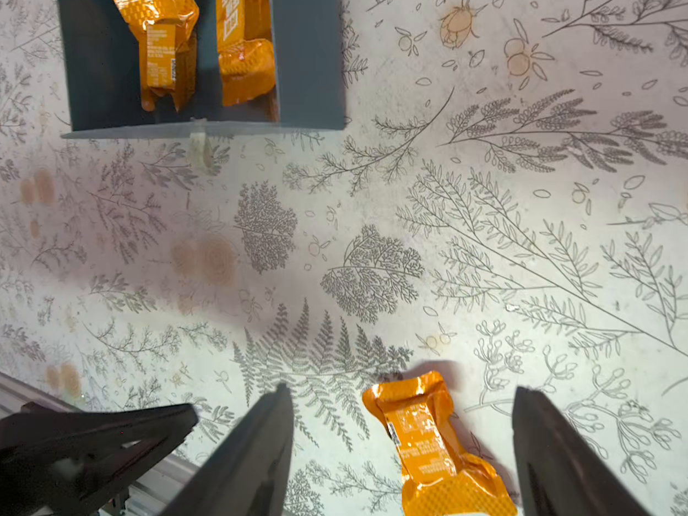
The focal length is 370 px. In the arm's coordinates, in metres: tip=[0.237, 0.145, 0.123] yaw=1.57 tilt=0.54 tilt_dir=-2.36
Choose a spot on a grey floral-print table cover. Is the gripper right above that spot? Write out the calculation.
Grey floral-print table cover: pixel (612, 204)
Going straight down, the gripper lands at: (485, 285)
Error right in the picture ≈ 0.059 m
Error up in the picture ≈ 0.045 m
Picture right, in the arm's axes = (cos(yaw), sin(yaw)) = (cos(1.57), sin(1.57)) = (0.001, 1.000)
Picture up, in the arm's axes = (-sin(yaw), cos(yaw)) = (-1.000, 0.001)
Move = error right × picture right + error up × picture up = 0.059 × (0.001, 1.000) + 0.045 × (-1.000, 0.001) = (-0.045, 0.059) m
New position = tip + move = (0.237, 0.145) + (-0.045, 0.059) = (0.192, 0.204) m
Distance to move = √((-0.045)² + 0.059²) = 0.074 m
Lined up (within 0.02 m)? 0.074 ≥ 0.02, so no
